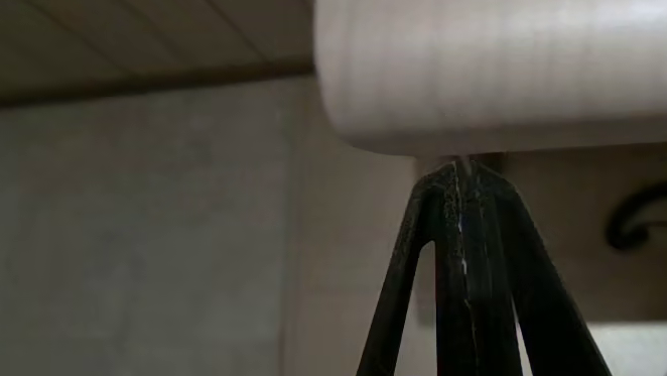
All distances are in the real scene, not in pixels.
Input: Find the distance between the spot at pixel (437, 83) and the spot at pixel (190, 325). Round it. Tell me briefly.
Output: I'd say 1.0 meters.
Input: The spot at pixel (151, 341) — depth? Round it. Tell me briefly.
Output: It's 1.2 meters away.
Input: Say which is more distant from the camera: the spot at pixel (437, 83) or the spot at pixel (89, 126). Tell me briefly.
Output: The spot at pixel (89, 126) is the farther one.
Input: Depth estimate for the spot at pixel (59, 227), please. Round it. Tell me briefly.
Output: It's roughly 1.4 meters from the lens.
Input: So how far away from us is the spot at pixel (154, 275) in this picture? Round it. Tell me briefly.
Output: The depth is 1.3 meters.
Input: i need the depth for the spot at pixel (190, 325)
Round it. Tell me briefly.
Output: I'd say 1.2 meters.
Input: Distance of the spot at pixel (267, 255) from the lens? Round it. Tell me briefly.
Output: The spot at pixel (267, 255) sits about 1.2 meters away.
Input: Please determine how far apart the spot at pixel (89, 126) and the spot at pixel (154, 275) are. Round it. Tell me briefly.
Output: About 0.4 meters apart.
